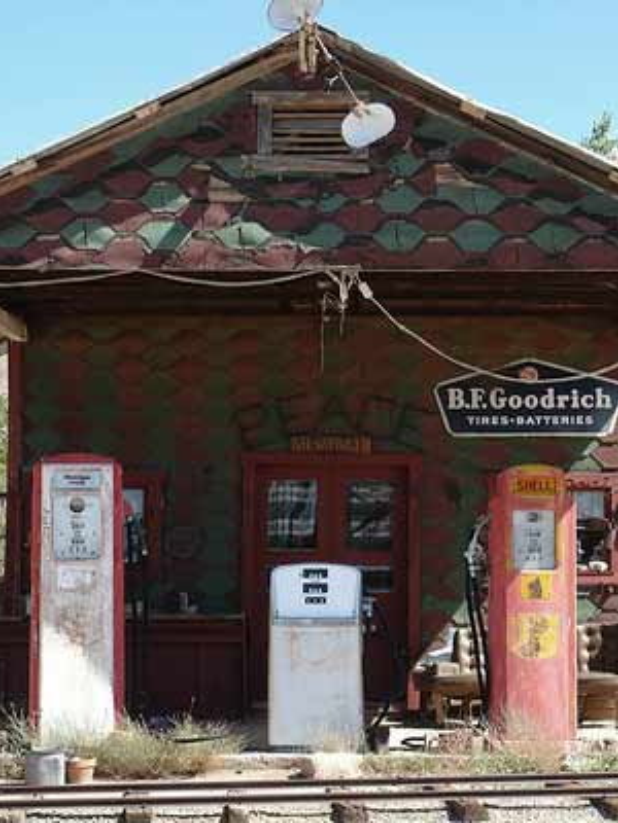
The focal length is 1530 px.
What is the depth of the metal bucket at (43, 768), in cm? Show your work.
Endpoints: (24, 768), (65, 768)
True size ≈ 29.6 cm
Size in the image = 65 - 24 = 41 px
Depth = focal length × true size / size in the image = 1530 × 29.6 / 41 = 1104.6 cm
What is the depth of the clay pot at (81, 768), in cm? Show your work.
Endpoints: (66, 770), (95, 770)
True size ≈ 21.1 cm
Size in the image = 95 - 66 = 29 px
Depth = focal length × true size / size in the image = 1530 × 21.1 / 29 = 1113.2 cm
